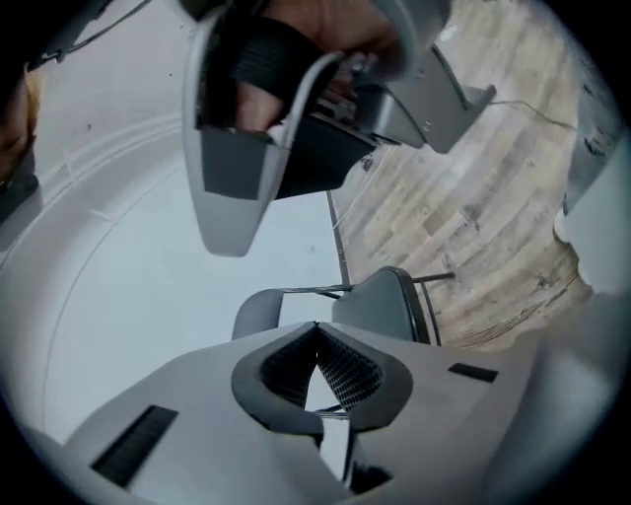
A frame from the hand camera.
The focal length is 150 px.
Measured in 3D, the distance from the point at [298, 312] to the point at [268, 254] is forty-five centimetres.
Measured in 3D, the distance from the point at [433, 311] to the point at [229, 274] is one hundred ten centimetres.
Measured in 3D, the distance from the point at [408, 212] to the point at [384, 162] is fifty-one centimetres.
The distance from the camera to the point at [229, 274] is eighty-three centimetres.
In this image, the depth of the point at [384, 162] is roughly ninety-eight centimetres.
